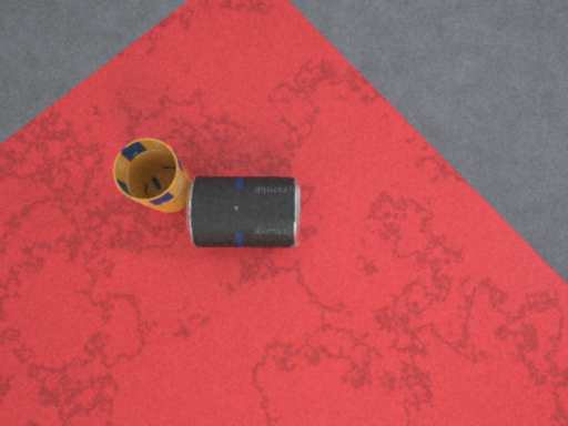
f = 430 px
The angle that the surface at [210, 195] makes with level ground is 15°.
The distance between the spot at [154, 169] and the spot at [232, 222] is 0.129 m.
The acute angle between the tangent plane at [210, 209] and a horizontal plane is 6°.
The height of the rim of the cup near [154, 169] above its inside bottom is 0.086 m.
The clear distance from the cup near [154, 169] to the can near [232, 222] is 0.006 m.
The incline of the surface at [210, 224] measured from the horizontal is 30°.
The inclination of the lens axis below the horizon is 80°.
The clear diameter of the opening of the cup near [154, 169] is 0.058 m.
